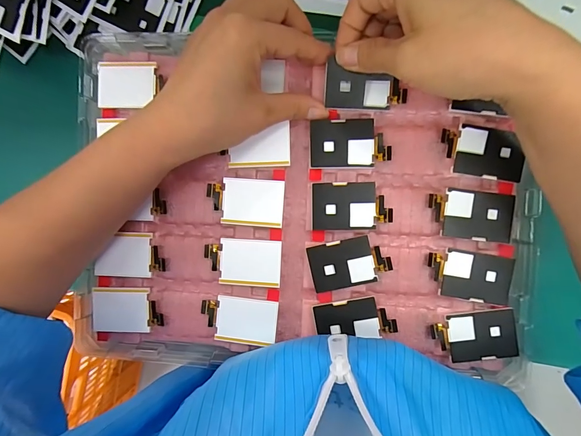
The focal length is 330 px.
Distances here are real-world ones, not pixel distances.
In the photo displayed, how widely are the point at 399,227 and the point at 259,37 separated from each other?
0.158 meters

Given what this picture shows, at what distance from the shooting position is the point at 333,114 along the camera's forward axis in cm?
24.4

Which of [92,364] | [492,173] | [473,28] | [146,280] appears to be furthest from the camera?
[92,364]

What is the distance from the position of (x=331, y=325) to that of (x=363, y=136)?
140mm

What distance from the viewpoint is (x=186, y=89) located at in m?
0.188

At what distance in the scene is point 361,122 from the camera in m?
0.239

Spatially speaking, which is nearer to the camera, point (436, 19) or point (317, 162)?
point (436, 19)

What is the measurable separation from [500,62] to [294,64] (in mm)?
141

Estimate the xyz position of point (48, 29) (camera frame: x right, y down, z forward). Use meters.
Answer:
(-0.253, -0.198, 0.344)

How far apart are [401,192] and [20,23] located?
0.404 metres

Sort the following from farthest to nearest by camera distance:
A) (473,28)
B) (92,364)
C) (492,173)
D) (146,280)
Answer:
(92,364) → (146,280) → (492,173) → (473,28)

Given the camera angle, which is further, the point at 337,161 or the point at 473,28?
the point at 337,161

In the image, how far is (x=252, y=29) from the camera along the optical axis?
0.606 ft

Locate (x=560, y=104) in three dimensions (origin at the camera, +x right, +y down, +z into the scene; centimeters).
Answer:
(12.5, -5.2, 15.2)

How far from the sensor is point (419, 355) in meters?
0.194

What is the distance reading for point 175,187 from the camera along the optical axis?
0.856 ft

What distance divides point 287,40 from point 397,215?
141 mm

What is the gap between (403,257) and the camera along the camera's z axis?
244mm

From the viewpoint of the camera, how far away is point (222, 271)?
25.1 centimetres

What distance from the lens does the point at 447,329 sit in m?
0.239

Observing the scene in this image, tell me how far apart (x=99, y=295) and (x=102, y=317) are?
0.75 inches

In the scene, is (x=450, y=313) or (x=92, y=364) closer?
(x=450, y=313)

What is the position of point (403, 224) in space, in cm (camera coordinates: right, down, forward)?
(8.4, 0.5, 24.3)
